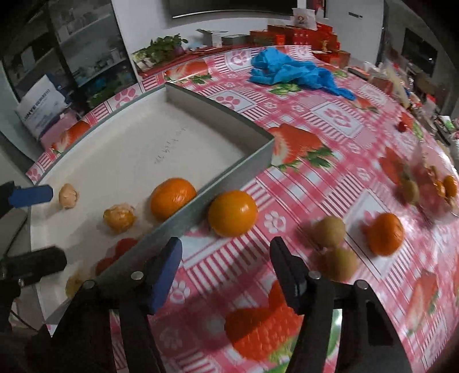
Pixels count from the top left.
Prompt: Which object lies further away from the lens, the orange near (233, 213) or the tray near (171, 132)?
Options: the tray | the orange
Response: the tray

Prompt: Could you tell me the width of the orange near (233, 213)?
Options: 69 mm | 35 mm
Response: 35 mm

